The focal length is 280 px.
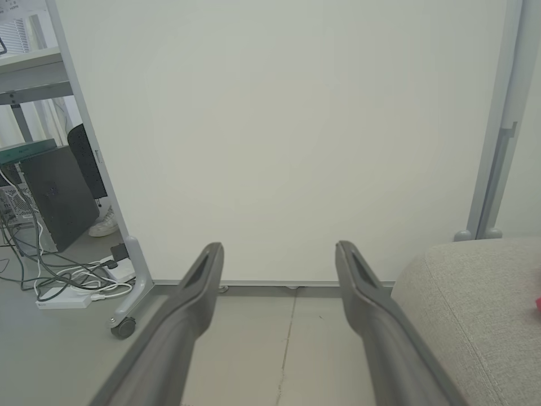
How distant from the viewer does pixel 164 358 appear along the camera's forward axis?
0.214 feet

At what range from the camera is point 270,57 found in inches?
23.98

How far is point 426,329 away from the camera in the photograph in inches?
13.80

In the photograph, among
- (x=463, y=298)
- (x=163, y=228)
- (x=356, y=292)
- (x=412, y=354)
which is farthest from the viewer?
(x=163, y=228)

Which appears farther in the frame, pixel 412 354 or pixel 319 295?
pixel 319 295

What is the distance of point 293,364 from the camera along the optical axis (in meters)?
0.657

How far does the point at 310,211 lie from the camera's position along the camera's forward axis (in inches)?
29.41

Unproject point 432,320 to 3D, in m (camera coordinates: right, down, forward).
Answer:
(0.206, 0.149, 0.348)

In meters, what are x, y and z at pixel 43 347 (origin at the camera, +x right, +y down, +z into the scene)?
(-0.653, 0.415, 0.782)

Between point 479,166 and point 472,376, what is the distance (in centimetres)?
55.1

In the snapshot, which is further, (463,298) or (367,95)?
(367,95)

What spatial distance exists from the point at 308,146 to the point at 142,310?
0.729 m

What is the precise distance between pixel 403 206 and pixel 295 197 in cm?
27.9

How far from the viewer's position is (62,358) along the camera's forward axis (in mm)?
740

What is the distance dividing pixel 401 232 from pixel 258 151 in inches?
17.03

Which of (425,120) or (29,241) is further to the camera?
(29,241)

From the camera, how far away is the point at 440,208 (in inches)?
27.47

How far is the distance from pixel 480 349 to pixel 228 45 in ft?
2.208

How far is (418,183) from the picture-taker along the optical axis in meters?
0.681

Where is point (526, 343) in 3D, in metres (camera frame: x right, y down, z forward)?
(0.247, 0.136, 0.256)

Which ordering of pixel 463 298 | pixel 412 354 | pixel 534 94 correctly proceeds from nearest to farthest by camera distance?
pixel 412 354 → pixel 463 298 → pixel 534 94

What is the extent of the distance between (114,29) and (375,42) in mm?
578

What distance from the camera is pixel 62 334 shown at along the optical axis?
826mm
